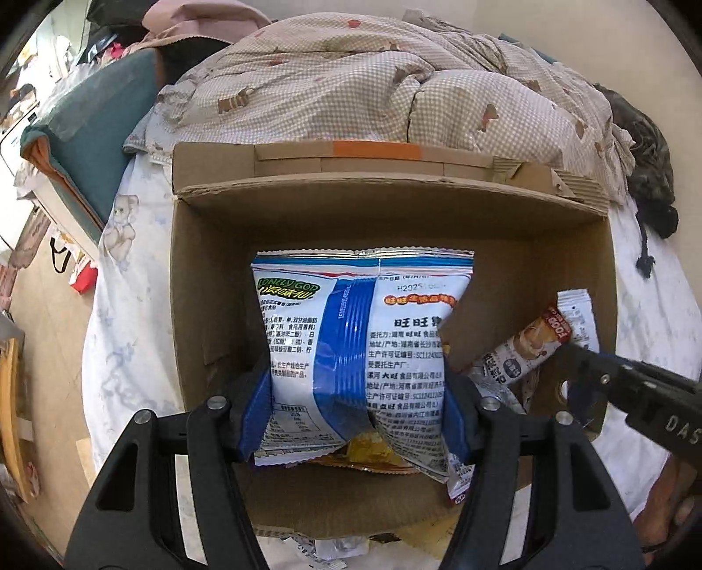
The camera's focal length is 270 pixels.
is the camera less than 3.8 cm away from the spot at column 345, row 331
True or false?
False
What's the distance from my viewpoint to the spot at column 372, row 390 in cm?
8.4 cm
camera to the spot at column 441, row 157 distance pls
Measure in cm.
27.9 cm
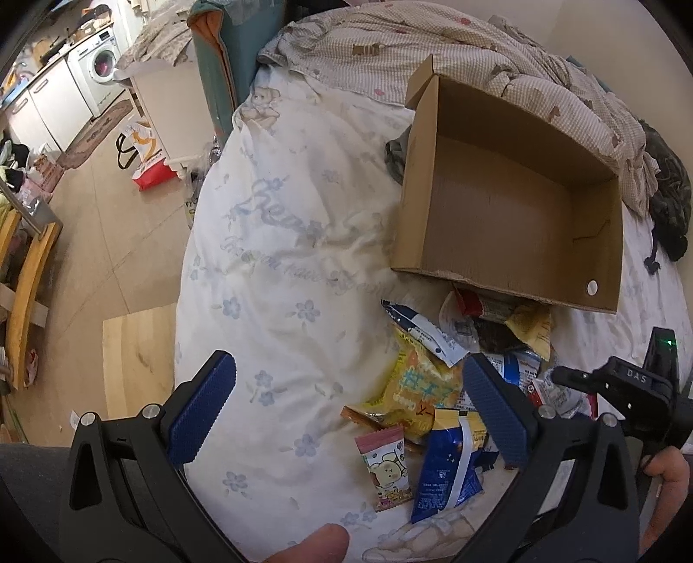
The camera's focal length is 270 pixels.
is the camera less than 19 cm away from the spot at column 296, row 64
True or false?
False
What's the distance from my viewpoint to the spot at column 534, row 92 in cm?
32.8 cm
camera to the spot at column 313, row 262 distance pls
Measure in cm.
26.7 cm
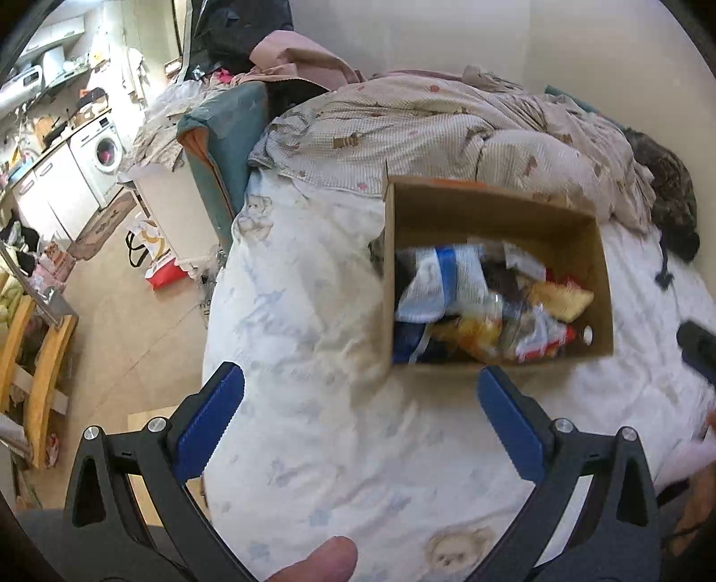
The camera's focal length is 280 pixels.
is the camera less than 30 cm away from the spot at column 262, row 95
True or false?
False
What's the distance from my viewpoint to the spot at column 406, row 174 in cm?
53.5 cm
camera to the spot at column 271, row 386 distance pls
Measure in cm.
29.1 cm
